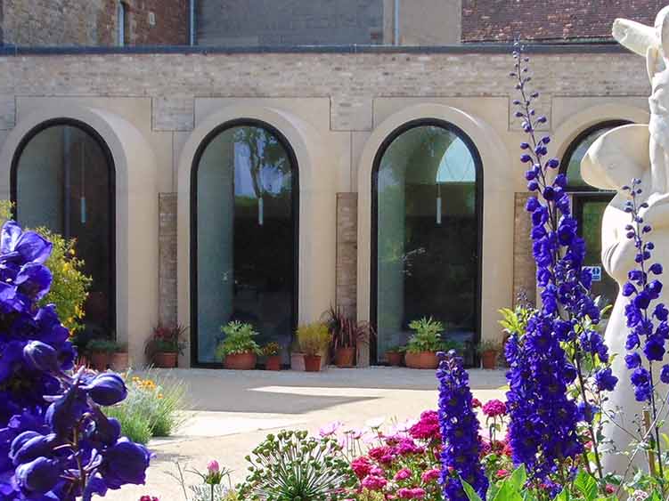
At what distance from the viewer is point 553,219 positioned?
482 cm

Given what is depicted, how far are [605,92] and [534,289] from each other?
8.81 feet

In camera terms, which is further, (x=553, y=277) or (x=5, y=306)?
(x=553, y=277)

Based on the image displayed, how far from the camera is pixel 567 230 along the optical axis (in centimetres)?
475

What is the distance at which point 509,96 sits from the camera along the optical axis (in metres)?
17.8

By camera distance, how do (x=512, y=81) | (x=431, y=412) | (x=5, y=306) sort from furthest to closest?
(x=512, y=81)
(x=431, y=412)
(x=5, y=306)

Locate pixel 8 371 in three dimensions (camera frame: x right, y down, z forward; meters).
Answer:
(-0.54, 0.20, 2.22)

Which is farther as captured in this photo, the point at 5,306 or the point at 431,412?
the point at 431,412

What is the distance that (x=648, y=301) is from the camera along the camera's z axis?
4.73m

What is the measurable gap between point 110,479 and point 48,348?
0.85ft

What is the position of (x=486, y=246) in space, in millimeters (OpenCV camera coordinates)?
(1928, -57, 17677)

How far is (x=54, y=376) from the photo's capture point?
2171 mm

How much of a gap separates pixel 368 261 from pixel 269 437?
426 inches

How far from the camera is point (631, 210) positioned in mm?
5080

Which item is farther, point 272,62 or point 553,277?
point 272,62

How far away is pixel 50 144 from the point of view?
59.5 feet

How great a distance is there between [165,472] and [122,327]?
9.50 metres

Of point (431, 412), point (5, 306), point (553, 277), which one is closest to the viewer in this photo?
point (5, 306)

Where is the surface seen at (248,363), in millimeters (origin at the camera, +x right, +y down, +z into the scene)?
(-1107, 1467, 17767)

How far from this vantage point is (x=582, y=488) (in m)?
4.85

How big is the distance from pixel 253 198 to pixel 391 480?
1143 cm

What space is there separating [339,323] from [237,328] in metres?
1.34

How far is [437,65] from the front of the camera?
1786 cm
